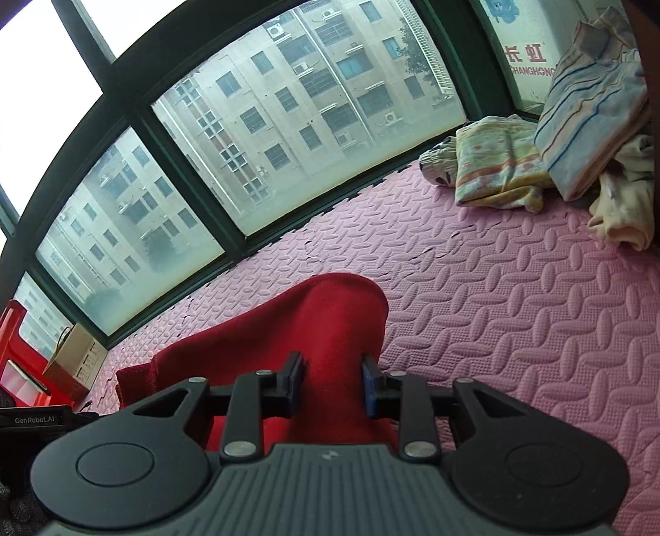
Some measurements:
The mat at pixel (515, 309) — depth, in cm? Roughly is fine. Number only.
21

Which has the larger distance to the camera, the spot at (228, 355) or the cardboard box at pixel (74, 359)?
cardboard box at pixel (74, 359)

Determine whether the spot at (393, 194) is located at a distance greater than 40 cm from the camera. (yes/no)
Yes.

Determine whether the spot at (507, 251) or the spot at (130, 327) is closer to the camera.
spot at (507, 251)

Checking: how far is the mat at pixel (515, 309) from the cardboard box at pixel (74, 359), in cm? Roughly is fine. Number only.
100

